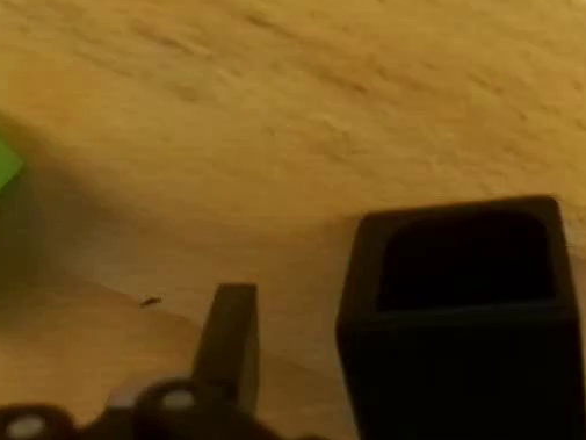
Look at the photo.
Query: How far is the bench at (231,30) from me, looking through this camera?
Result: 17.4 centimetres
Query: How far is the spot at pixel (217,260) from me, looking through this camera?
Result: 20.4 centimetres
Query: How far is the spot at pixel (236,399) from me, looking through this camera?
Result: 12.5 centimetres
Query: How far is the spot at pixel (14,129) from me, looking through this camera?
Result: 19.5 centimetres
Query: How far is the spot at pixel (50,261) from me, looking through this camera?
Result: 21.4 centimetres
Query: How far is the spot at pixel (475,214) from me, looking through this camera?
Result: 17.9 centimetres
